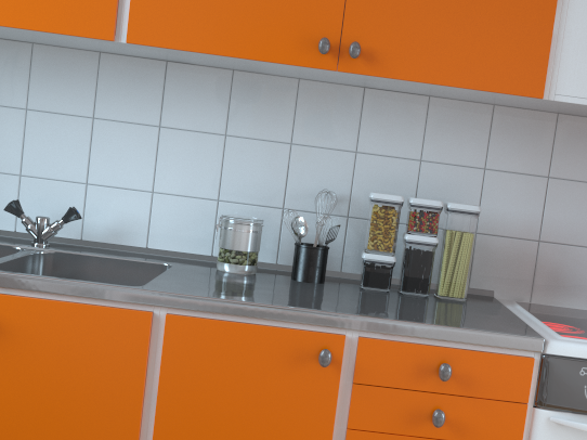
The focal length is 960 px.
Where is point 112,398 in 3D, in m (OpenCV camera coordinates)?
(-0.40, 0.39, 2.13)

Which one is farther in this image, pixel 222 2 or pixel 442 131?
pixel 442 131

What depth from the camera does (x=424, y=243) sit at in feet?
8.36

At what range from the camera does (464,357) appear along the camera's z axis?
2.10 meters

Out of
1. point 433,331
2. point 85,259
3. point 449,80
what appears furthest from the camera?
point 85,259

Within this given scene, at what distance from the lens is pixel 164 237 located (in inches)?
110

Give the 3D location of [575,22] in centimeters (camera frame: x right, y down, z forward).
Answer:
(70, -49, 237)

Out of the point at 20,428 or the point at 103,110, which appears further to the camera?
the point at 103,110

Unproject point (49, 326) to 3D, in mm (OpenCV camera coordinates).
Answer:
(-531, 234, 2131)

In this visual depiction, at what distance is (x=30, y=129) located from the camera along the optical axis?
278 centimetres

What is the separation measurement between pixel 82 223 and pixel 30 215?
0.48 ft

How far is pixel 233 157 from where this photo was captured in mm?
2764

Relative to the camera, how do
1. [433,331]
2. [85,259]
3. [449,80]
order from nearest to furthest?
1. [433,331]
2. [449,80]
3. [85,259]

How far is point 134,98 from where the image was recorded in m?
2.77

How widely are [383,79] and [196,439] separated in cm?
100

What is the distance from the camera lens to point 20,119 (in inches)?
109

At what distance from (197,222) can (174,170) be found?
0.53ft

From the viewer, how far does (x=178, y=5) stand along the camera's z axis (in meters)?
2.39

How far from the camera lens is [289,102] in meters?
2.75

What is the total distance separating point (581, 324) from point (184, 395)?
1.01 m

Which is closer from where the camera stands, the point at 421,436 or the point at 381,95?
the point at 421,436

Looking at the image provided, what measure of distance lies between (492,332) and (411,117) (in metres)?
0.84

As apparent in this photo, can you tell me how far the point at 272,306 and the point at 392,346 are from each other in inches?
11.0
